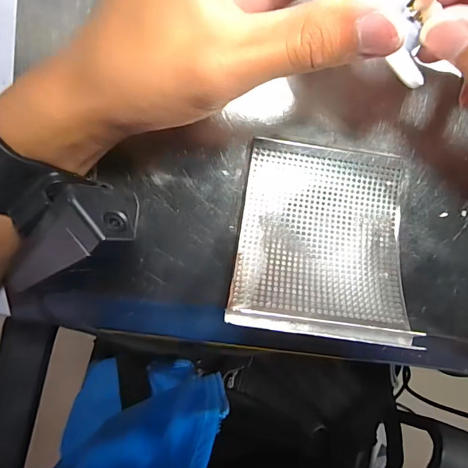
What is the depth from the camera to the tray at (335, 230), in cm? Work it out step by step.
Edges: (320, 146), (320, 337)
Physical size across the view ~ 11.4 cm
Size in pixels = 337 - 146 = 191 px
Focal length ~ 370 px
Distance = focal length * physical size / size in pixels = 370 * 11.4 / 191 = 22.1 cm
